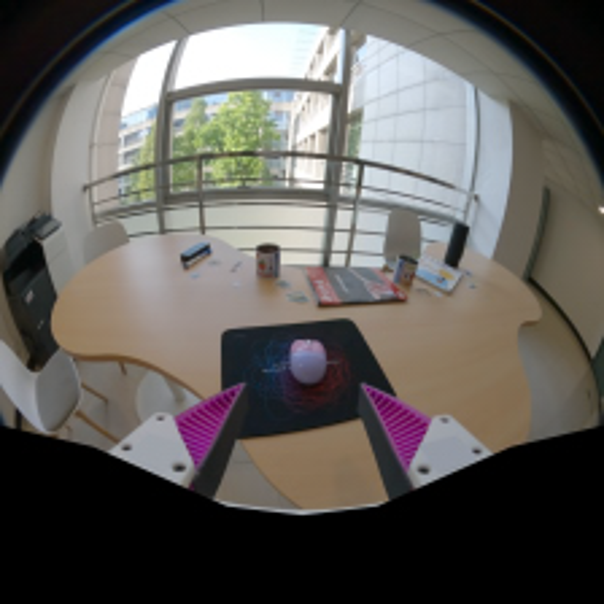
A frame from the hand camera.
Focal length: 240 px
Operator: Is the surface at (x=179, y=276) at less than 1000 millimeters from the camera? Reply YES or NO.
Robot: YES
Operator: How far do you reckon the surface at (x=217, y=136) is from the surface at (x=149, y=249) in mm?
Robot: 1257 millimeters
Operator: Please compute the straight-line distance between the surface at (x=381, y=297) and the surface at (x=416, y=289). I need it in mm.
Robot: 172 millimeters
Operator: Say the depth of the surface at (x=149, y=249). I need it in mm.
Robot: 856 millimeters
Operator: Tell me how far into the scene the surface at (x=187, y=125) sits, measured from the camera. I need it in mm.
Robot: 1355 millimeters
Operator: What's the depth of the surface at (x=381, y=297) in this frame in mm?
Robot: 641 millimeters
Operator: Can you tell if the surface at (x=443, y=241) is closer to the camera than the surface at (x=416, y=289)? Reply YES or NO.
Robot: NO
